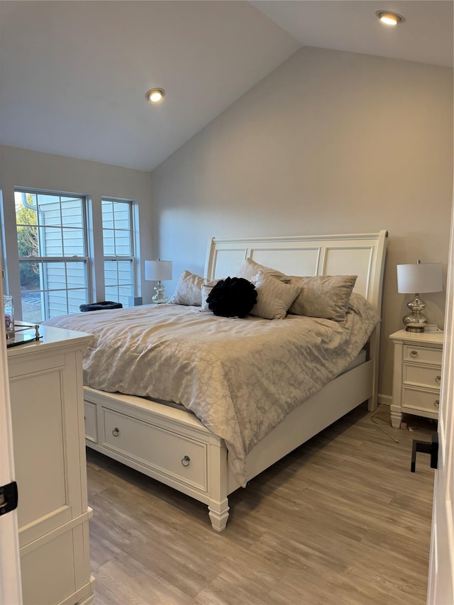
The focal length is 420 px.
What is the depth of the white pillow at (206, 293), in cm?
360.2
